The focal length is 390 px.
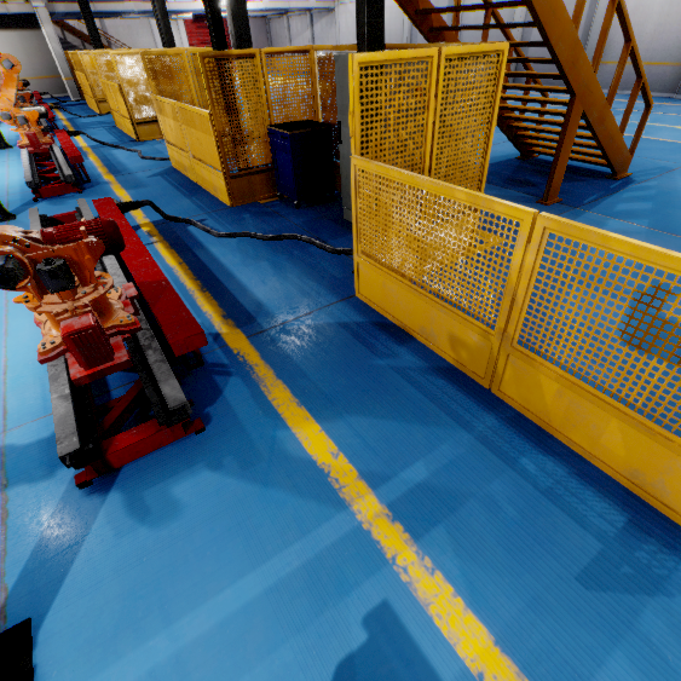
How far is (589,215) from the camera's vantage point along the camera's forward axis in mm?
6170

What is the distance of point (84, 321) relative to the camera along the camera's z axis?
10.0 ft

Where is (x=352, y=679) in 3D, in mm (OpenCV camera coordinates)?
(60, 1629, 1783)

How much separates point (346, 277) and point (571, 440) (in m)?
3.15

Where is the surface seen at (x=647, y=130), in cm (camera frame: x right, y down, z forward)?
(861, -586, 1085)

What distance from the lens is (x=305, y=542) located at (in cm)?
232

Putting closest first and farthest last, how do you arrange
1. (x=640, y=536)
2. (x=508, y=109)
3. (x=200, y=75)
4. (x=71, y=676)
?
(x=71, y=676), (x=640, y=536), (x=508, y=109), (x=200, y=75)

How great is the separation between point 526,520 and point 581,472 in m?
0.59

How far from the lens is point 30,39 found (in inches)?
958

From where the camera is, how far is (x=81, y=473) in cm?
275

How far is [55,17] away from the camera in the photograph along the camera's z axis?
2475 centimetres

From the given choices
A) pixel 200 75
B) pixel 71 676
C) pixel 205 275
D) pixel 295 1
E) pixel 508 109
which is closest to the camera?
pixel 71 676

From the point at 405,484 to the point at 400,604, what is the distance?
73 cm

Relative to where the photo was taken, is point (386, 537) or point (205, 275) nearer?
point (386, 537)

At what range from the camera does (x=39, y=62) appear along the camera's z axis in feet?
81.8

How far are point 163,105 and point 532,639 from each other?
1058 centimetres

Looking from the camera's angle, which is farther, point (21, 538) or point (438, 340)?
point (438, 340)

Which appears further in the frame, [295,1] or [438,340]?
[295,1]

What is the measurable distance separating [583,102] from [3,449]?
822cm

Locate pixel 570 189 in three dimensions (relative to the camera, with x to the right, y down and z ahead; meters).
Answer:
(4.30, -2.80, 7.22)

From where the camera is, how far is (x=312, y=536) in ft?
7.70

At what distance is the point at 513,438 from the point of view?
2.84 m

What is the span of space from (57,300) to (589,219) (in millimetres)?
7010
